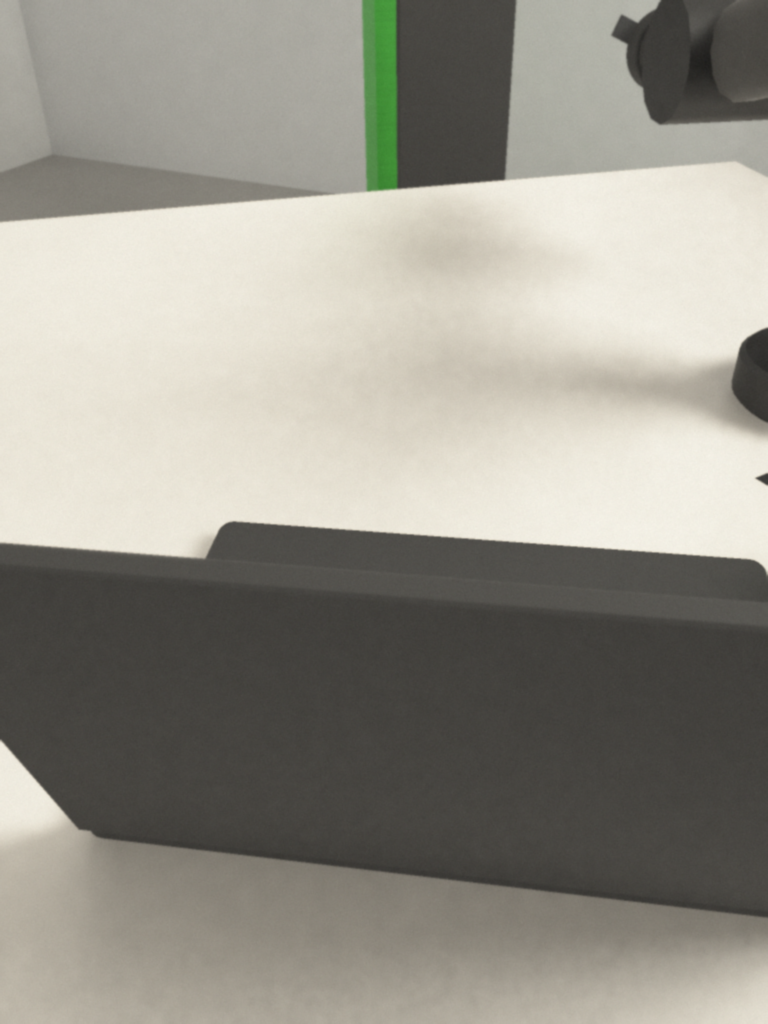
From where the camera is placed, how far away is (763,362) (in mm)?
641

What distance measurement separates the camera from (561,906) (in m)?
0.350

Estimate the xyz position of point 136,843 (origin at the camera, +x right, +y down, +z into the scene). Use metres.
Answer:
(-0.103, 0.138, 0.375)

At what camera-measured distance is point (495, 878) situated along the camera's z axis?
1.151 feet

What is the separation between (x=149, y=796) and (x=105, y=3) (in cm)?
401.7

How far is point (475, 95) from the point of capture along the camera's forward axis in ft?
5.997

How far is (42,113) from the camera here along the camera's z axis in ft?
13.168

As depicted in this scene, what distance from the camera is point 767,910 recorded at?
338 mm

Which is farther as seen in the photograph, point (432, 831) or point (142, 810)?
point (142, 810)

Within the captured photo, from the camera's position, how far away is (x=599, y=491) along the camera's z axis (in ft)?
1.893

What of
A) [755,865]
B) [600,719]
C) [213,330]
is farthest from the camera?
[213,330]

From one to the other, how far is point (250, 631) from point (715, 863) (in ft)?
0.624

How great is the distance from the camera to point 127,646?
0.792 feet

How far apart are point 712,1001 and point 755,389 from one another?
43.6cm

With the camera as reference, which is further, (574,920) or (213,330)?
(213,330)

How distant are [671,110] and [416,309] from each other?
0.262 m

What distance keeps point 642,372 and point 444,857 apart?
0.474 metres

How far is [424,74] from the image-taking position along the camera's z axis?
5.851 ft

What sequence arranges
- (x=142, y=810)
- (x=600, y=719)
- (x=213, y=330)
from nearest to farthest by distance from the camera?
(x=600, y=719), (x=142, y=810), (x=213, y=330)

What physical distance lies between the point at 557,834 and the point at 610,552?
0.752ft

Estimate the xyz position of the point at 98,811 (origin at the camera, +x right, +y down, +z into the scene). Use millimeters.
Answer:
(-111, 116, 351)

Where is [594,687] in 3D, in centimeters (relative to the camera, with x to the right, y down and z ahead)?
(5.3, 4.4, 22.6)
